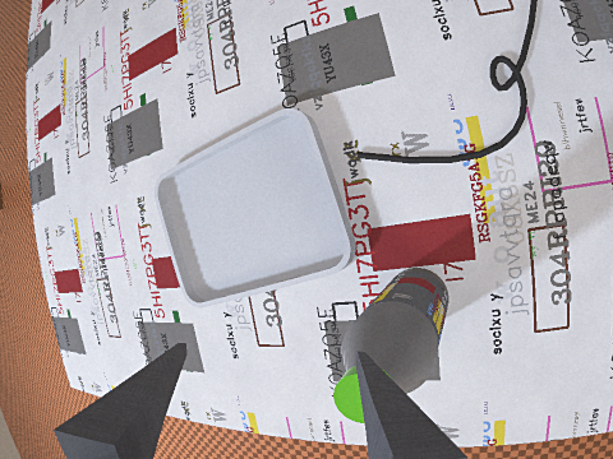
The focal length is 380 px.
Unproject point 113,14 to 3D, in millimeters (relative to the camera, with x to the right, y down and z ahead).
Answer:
(-314, -353, 503)

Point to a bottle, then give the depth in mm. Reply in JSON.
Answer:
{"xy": [395, 335], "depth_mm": 214}

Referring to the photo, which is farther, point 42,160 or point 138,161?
point 42,160

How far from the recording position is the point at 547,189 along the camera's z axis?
29.8 cm

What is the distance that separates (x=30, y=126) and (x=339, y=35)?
67.1 cm

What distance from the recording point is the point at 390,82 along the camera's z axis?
1.140ft

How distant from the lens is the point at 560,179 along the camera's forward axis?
29.2 cm

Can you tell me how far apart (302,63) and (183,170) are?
0.634 ft

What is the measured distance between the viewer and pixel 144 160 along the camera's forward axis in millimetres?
490

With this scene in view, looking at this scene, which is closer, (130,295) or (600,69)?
(600,69)

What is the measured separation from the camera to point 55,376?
210.6 centimetres

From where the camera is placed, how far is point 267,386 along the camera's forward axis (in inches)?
17.45

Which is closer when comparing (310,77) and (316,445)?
(310,77)

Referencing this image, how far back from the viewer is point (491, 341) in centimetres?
33.1

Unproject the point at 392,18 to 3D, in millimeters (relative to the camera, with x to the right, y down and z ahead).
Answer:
(87, -211, 337)

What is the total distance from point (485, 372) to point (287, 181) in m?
0.284

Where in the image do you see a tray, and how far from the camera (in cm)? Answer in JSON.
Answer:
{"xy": [254, 212], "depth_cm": 42.1}

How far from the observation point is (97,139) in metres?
0.533

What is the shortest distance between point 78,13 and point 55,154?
273 millimetres
